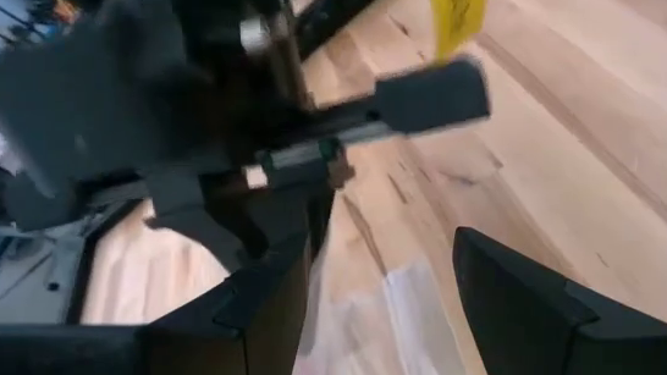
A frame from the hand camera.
Depth-wise, the spot at pixel x=589, y=215 or the spot at pixel x=238, y=208: which comes first? The spot at pixel x=238, y=208
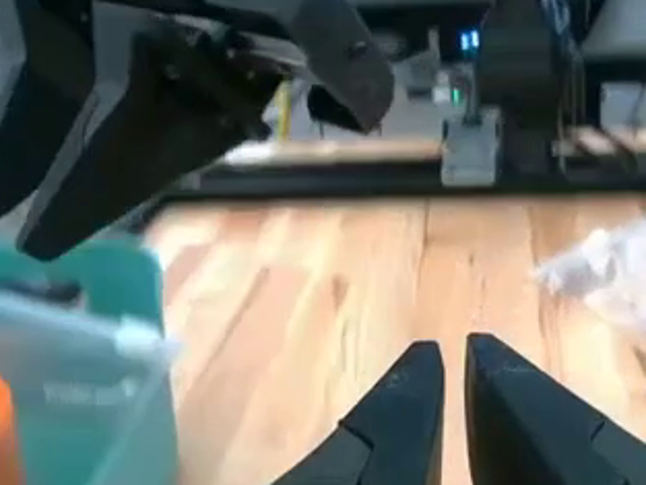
Depth-wise, the spot at pixel x=444, y=170 or the spot at pixel x=248, y=116: which comes first? The spot at pixel x=248, y=116
